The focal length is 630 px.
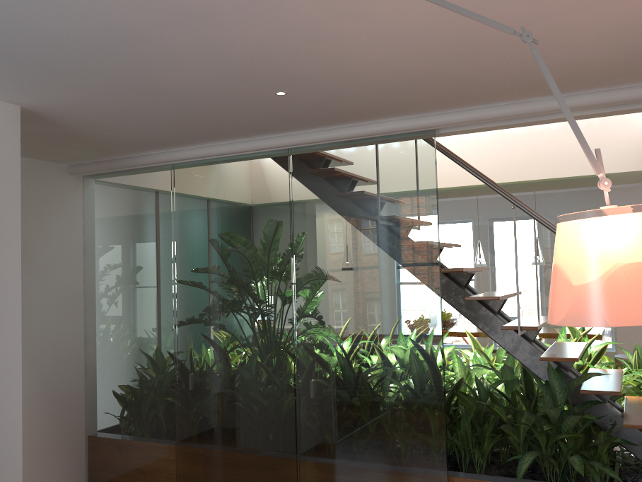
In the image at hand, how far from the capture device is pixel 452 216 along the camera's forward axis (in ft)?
19.3

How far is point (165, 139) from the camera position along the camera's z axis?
3.83m

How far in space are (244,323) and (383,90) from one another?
178 cm

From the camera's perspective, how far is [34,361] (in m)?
4.24

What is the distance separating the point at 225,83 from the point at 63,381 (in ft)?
9.07

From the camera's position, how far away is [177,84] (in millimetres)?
2742

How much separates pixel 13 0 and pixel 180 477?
3197 mm

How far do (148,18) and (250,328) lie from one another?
228 cm

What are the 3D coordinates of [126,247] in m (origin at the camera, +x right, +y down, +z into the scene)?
(-1.37, 0.05, 4.46)

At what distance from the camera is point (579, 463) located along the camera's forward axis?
3.11 m

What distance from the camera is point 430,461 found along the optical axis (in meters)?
3.39

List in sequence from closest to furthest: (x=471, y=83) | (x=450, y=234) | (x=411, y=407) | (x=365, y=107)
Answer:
(x=471, y=83)
(x=365, y=107)
(x=411, y=407)
(x=450, y=234)

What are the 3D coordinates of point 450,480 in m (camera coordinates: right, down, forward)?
(0.71, 1.31, 3.41)

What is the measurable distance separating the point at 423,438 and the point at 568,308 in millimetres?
2292

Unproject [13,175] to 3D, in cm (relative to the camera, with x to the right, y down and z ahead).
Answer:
(-144, -31, 296)

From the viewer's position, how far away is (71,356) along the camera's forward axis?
4514mm

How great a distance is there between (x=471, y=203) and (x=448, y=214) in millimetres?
240

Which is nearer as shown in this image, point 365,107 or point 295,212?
point 365,107

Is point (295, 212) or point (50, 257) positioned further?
point (50, 257)

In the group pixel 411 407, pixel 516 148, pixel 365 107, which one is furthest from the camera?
pixel 516 148

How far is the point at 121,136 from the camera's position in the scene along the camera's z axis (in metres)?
3.72

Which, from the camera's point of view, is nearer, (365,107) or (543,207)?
(365,107)

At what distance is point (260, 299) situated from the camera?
12.8ft
